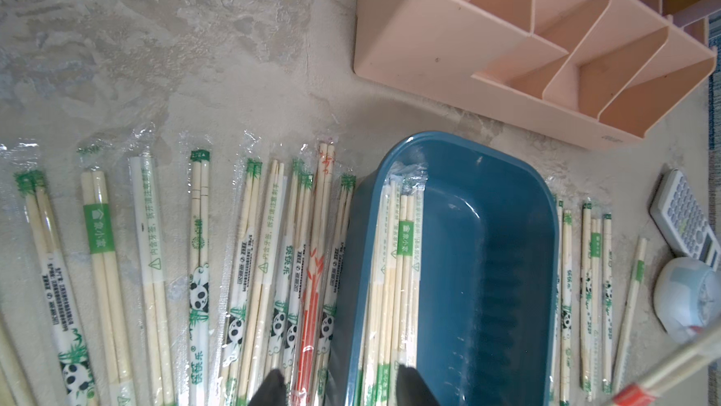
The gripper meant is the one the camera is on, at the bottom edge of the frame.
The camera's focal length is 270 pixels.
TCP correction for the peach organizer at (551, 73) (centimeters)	right by 17.0, up by 9.2
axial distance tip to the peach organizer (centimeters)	19.3
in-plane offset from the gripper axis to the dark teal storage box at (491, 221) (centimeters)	right by 13.4, down by 2.1
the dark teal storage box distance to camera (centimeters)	25.2
